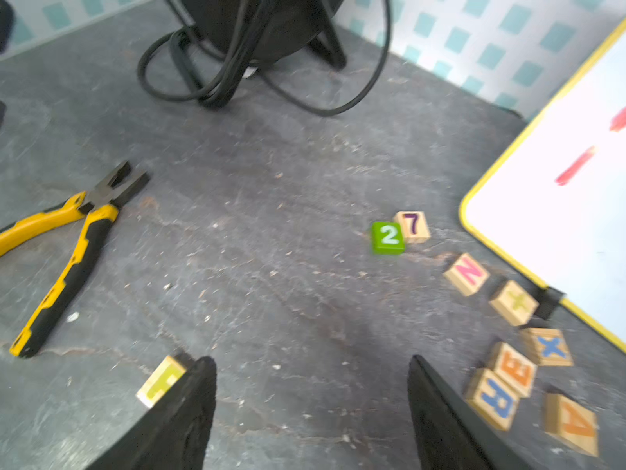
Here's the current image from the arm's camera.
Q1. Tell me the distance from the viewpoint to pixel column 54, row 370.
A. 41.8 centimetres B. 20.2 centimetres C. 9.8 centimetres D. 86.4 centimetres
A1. B. 20.2 centimetres

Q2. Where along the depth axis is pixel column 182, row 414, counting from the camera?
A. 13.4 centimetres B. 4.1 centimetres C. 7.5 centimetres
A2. C. 7.5 centimetres

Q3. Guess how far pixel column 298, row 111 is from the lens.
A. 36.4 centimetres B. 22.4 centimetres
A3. A. 36.4 centimetres

